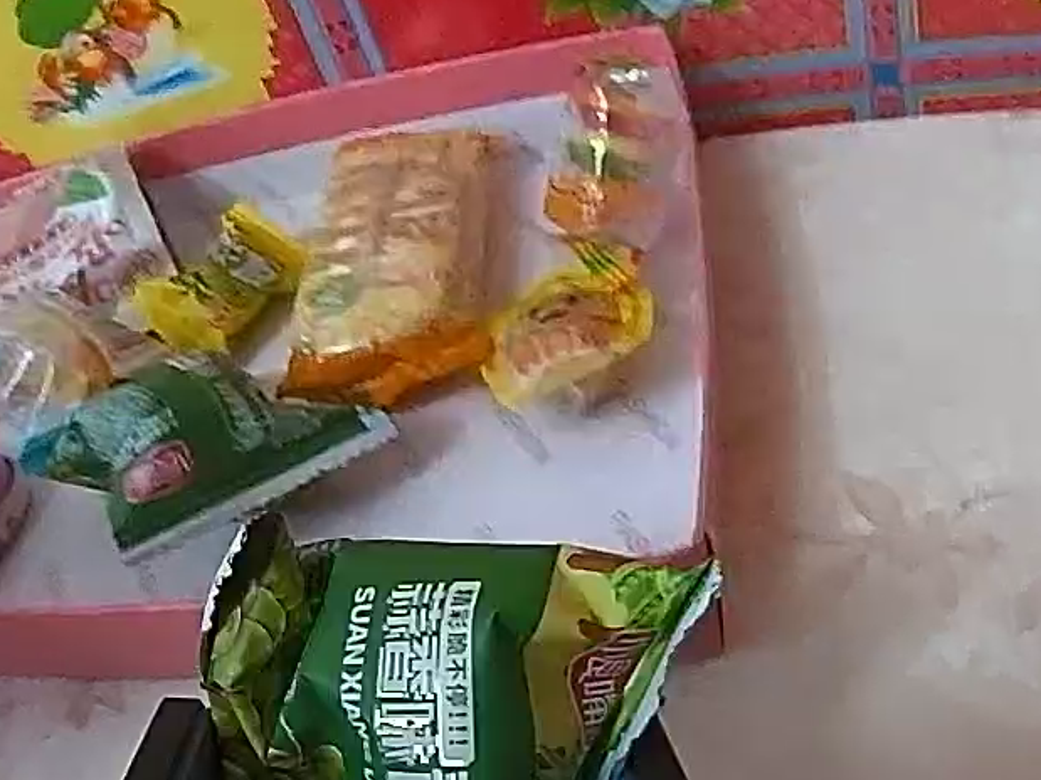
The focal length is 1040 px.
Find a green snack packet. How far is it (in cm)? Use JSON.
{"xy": [441, 711], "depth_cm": 10.0}
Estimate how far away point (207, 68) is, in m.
0.282
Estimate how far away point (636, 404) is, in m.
0.204
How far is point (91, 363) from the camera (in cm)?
22.3
